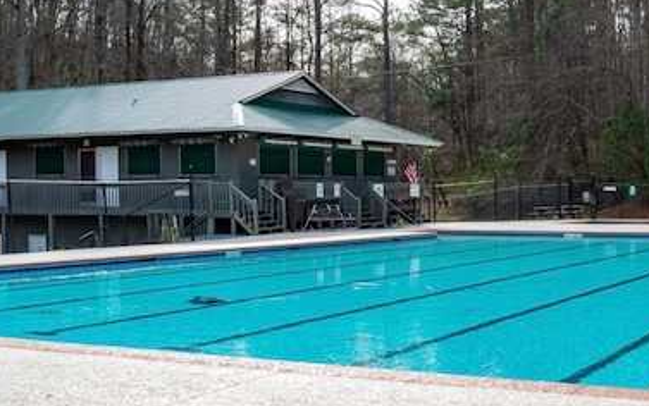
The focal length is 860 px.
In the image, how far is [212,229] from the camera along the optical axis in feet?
69.3

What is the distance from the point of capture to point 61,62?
43155mm

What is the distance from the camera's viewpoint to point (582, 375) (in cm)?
632

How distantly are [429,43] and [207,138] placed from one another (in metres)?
20.7

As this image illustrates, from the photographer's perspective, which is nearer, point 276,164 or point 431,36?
point 276,164

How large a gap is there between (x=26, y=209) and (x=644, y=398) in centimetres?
2102

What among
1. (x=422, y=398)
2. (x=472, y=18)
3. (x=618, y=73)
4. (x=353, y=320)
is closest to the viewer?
(x=422, y=398)

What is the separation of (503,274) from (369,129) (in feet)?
45.8

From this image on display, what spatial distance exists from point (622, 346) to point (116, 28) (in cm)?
3887

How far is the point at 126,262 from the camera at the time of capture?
15.0 metres

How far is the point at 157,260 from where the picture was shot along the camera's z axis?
15.4 meters

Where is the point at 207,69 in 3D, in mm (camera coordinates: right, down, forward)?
(-5869, -6740, 43860)

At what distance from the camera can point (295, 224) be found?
22.1 meters

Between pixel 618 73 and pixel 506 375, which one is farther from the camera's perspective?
pixel 618 73

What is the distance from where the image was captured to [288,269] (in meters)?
14.8

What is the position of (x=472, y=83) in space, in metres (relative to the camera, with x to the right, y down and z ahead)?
(6.77, -5.47, 38.75)

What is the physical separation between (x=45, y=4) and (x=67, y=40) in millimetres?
2081

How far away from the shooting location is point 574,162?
3226cm

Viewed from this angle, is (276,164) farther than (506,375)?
Yes

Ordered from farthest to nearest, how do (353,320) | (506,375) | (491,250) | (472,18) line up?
1. (472,18)
2. (491,250)
3. (353,320)
4. (506,375)

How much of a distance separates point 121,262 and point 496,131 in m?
24.5

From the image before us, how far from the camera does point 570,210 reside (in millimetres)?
27683

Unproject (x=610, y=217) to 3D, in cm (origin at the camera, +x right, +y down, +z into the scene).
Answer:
(951, 49, 2794)
